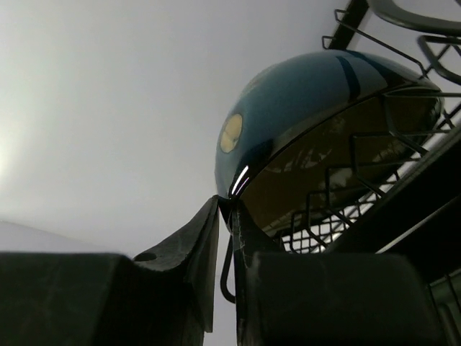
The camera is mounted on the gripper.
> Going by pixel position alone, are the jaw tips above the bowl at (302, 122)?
No.
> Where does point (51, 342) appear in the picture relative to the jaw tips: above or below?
Below.
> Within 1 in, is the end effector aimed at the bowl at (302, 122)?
No.
